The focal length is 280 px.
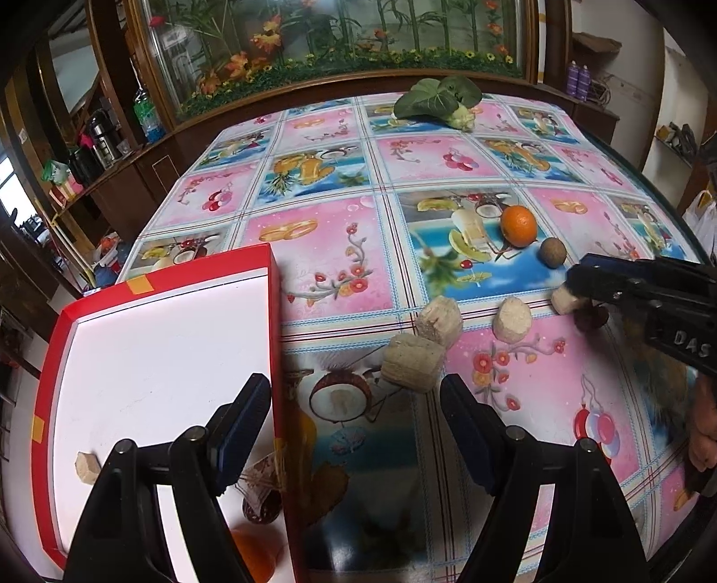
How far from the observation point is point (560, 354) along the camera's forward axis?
13.5 centimetres

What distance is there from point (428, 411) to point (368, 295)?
0.083 metres

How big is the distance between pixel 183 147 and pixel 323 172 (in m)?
1.240

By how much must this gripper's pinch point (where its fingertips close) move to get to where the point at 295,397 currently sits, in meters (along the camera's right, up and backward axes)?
(-0.033, -0.017, -0.014)

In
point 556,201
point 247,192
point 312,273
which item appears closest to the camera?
point 312,273

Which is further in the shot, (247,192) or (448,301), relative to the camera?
(247,192)

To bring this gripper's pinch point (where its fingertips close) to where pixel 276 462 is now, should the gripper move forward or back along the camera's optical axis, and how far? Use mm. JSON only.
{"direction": "back", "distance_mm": 34}

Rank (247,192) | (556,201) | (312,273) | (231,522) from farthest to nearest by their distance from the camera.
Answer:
(247,192) > (556,201) > (312,273) > (231,522)

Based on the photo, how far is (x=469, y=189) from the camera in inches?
9.32

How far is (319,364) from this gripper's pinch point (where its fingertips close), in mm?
32

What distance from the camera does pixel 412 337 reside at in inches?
5.27

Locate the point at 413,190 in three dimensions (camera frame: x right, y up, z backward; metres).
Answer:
(0.055, 0.107, -0.243)

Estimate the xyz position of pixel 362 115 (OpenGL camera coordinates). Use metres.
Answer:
(0.012, 0.320, -0.392)

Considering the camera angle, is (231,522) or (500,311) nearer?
(231,522)

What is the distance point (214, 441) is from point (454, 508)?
111mm

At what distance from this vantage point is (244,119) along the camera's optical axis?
96.3 centimetres

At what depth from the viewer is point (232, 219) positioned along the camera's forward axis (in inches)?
10.13

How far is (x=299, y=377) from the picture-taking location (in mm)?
152

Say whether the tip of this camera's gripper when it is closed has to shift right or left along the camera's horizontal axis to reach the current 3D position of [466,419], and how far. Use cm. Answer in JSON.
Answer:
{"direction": "right", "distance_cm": 3.8}

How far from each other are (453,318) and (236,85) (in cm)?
134.4

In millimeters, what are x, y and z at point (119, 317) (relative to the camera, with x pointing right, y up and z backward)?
(-215, -12, -184)

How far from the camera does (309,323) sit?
0.173 metres

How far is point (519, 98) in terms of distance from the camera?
392mm

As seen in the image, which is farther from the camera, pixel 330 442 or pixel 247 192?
pixel 247 192

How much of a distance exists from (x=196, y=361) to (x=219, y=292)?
0.056 m

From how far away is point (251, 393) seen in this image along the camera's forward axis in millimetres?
97

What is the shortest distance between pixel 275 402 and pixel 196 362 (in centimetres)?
7.7
